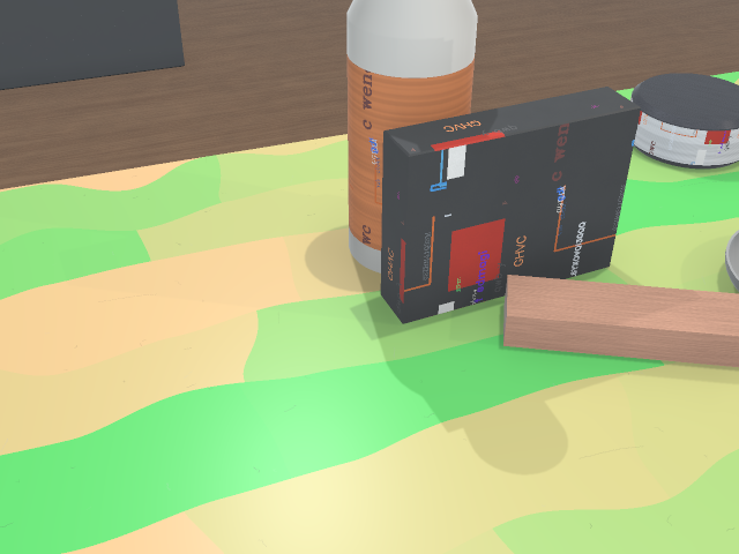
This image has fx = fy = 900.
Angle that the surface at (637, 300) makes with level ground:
0 deg
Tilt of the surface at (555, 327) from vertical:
0 deg
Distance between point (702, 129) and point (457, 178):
23.6cm
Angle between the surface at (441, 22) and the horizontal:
64 deg
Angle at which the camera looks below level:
36 deg
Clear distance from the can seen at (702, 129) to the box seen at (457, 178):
11.8cm
